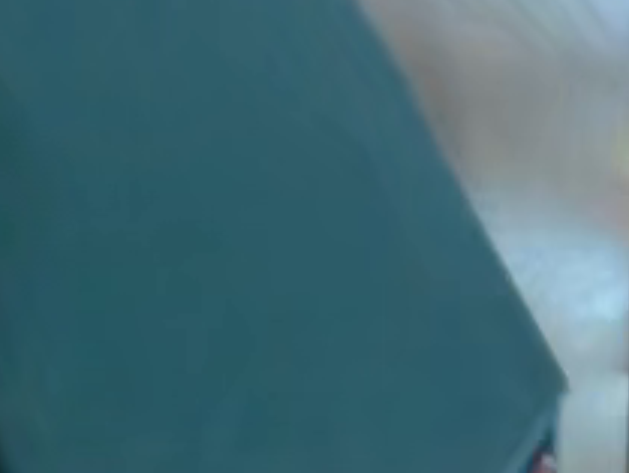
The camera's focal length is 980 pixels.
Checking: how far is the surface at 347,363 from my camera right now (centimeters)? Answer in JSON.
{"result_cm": 22}

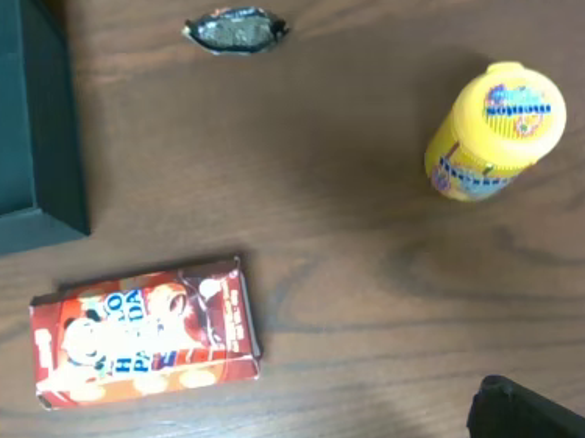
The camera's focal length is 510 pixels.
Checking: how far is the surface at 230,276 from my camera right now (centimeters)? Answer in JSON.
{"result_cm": 32}

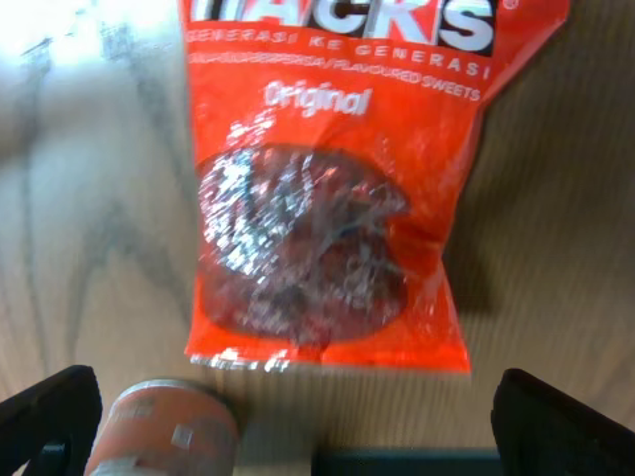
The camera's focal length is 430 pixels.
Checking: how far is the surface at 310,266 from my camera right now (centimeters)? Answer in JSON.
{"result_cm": 14}

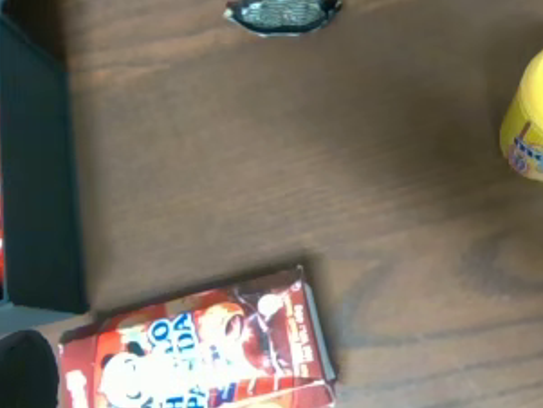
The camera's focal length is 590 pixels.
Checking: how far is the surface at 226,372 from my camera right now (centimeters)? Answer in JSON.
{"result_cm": 32}

